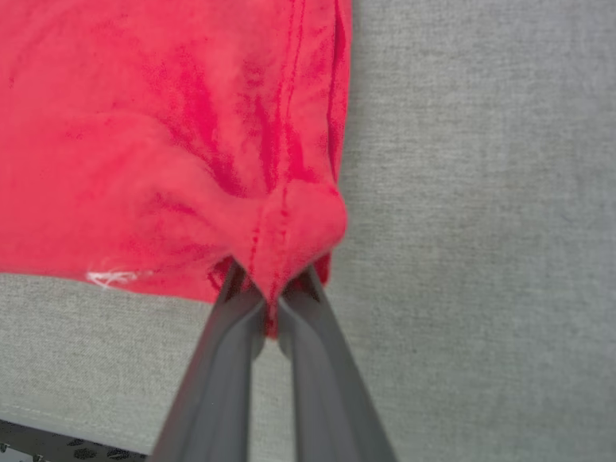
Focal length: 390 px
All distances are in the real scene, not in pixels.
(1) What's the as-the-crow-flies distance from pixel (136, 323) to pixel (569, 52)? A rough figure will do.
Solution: 20 centimetres.
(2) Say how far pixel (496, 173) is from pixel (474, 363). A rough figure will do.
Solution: 7 centimetres.
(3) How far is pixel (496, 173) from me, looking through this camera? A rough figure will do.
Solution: 15 centimetres.
